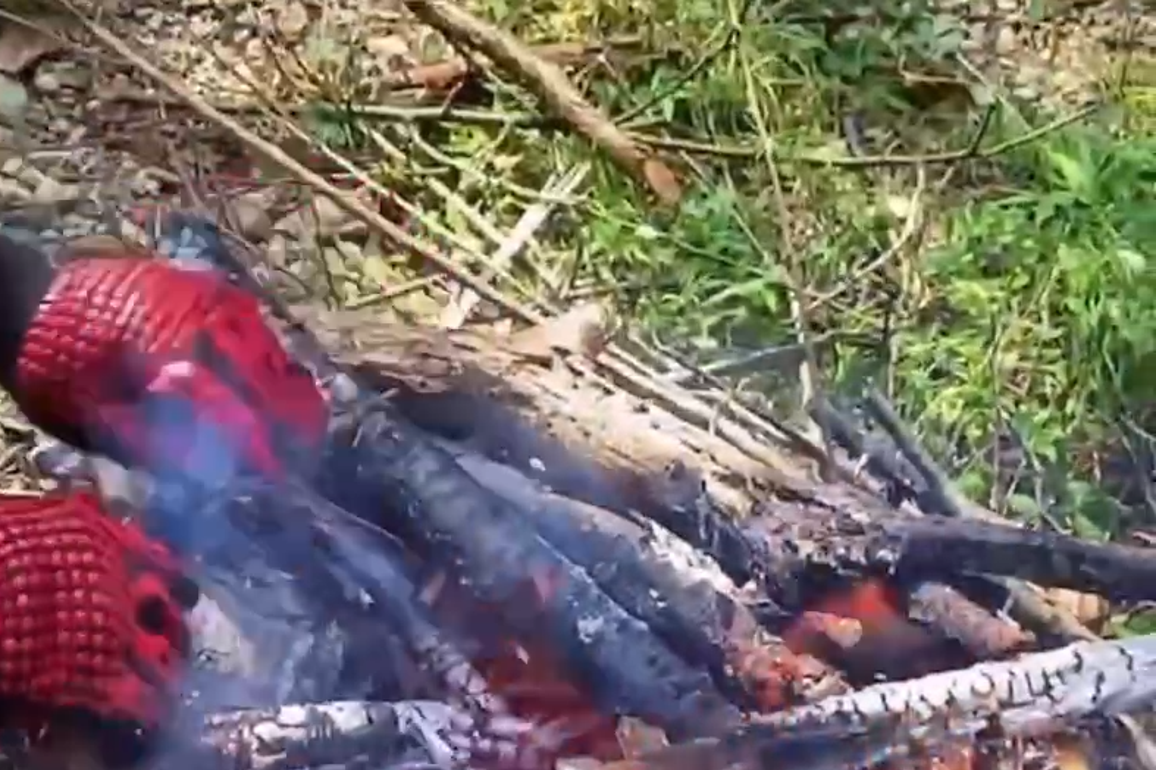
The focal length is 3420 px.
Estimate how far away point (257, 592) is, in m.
1.84
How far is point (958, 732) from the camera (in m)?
1.68
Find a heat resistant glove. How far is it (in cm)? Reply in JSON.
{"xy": [82, 334], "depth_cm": 187.0}
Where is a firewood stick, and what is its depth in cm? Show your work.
Position in the image: (482, 535)
Opposite edges: (166, 241), (696, 733)
Apparent span = √((696 − 166)² + (733 − 241)²) = 723 px
True span ≈ 37.4 cm
Depth = focal length × true span / apparent span = 3420 × 37.4 / 723 = 176.9 cm
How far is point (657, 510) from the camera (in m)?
1.84
